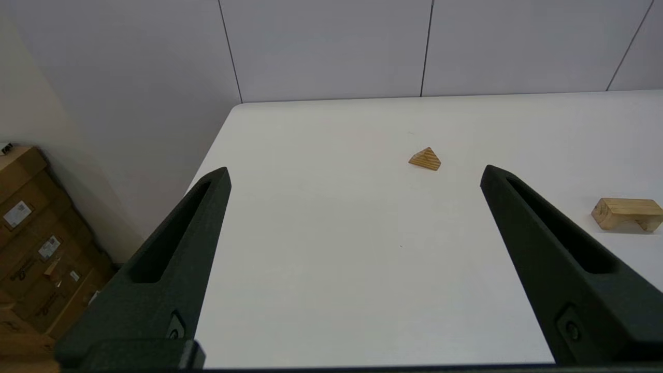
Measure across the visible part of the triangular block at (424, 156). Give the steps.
Physical size: about 4.1 cm
Endpoints: (415, 154), (440, 161)
Size in the image = sqrt((440 - 415)^2 + (161 - 154)^2) = 26 px
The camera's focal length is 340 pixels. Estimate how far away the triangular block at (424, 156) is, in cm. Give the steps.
Distance = focal length * physical size / size in the image = 340 * 4.1 / 26 = 53.6 cm
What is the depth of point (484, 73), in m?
0.69
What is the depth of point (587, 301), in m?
0.07
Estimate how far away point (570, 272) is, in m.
0.08
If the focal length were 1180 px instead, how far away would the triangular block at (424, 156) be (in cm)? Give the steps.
Distance = focal length * physical size / size in the image = 1180 * 4.1 / 26 = 186.1 cm
